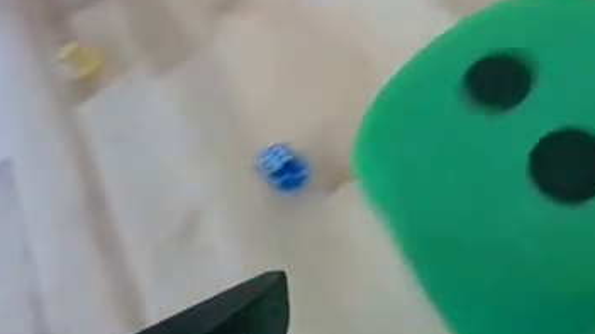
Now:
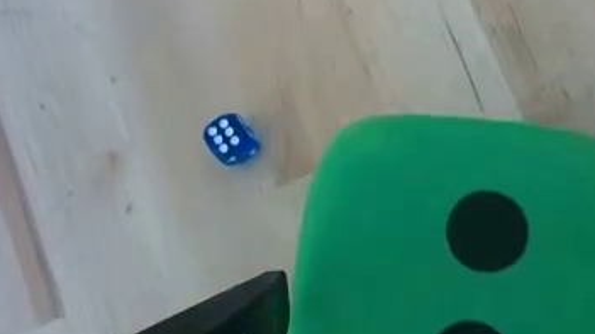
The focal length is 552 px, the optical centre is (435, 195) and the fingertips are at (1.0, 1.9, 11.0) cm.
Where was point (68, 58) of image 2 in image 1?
[159, 153]
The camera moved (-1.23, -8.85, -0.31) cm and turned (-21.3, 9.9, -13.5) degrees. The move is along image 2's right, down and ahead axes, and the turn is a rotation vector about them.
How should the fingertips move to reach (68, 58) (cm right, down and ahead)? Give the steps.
Same point in image 1: (159, 153)
Lens distortion: small
Corrected for the turn = (159, 153) rotated by (21.3, -9.9, 13.5) degrees = (26, -187)
Parallax in y = -187 - 58 = -245 px
Pixels from centre = -187 - 195 = -382 px
Depth = (focal length * move down - pixels from centre * move ahead) / parallax = (552 * (-8.85) - (-382) * (-0.31)) / (-245) = (-4885.2 - 118.42) / (-245) = -5003.62 / (-245) = 20.4 cm
Right of the camera = (x - centre x) * depth / focal length = (68 - 435) * 20.4 / 552 = -13.6 cm
Down from the camera = (y - centre y) * depth / focal length = (58 - 195) * 20.4 / 552 = -5.1 cm
Offset = (right, down, depth) - fingertips = (-13.6, -5.1, 20.4) - (1.0, 1.9, 11.0) = (-14.6, -7.0, 9.4) cm
Between the fingers? no
